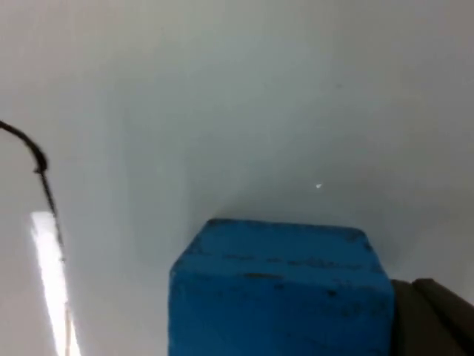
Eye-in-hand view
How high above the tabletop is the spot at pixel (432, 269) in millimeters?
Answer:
0 millimetres
